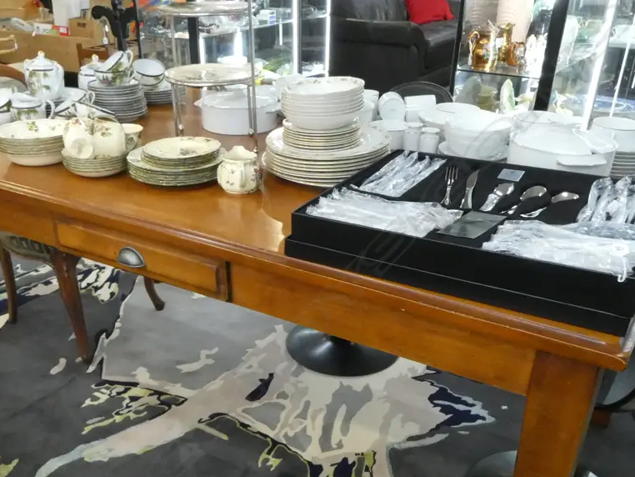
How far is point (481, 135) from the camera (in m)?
1.769
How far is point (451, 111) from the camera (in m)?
1.901
